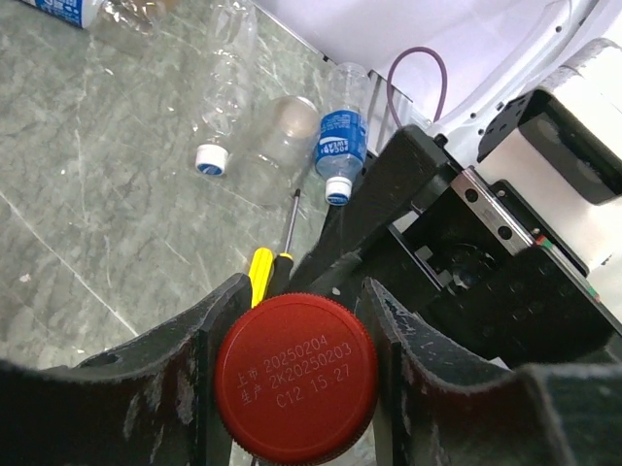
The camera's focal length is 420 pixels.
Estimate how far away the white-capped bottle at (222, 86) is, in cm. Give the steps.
Real span: about 5.2 cm
Edge pixels: (201, 83), (250, 90)
Apparent span = sqrt((250 - 201)^2 + (90 - 83)^2) = 49 px
Distance from the camera = focal length * real span / apparent span = 420 * 5.2 / 49 = 44.6 cm
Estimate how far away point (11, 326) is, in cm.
29.5
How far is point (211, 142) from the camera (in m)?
0.427
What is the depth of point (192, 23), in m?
0.516
